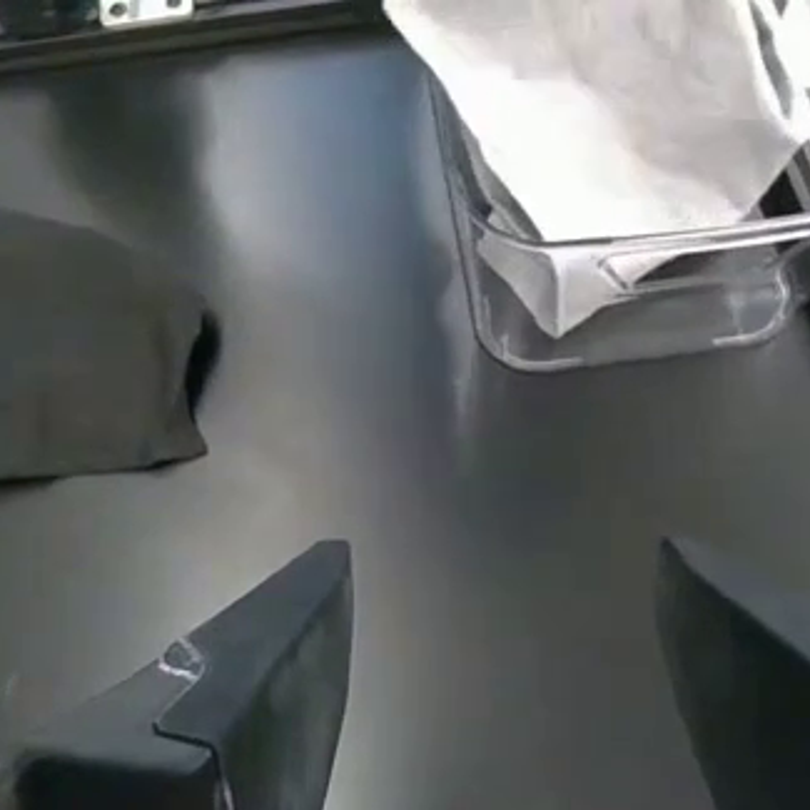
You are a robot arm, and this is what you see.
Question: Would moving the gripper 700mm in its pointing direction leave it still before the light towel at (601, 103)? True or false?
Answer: False.

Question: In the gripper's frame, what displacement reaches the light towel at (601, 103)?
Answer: Right by 55mm, up by 69mm and forward by 277mm.

